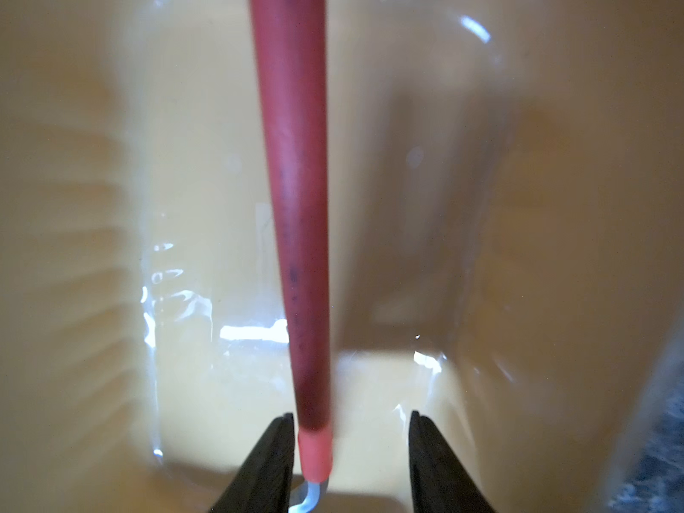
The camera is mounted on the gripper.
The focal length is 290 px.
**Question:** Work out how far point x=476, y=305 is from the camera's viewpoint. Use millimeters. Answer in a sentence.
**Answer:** Relative to the camera, point x=476, y=305 sits at a depth of 109 mm.

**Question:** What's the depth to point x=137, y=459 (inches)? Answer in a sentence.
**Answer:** The estimated depth of point x=137, y=459 from the camera is 5.2 in.

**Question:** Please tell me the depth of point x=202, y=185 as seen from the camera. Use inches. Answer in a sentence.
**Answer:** Relative to the camera, point x=202, y=185 sits at a depth of 4.2 in.

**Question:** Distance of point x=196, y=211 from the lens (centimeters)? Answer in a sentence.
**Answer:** The camera is separated from point x=196, y=211 by 11.0 cm.

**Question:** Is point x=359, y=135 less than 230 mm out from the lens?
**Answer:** Yes.

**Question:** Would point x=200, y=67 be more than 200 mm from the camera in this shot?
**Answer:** No.

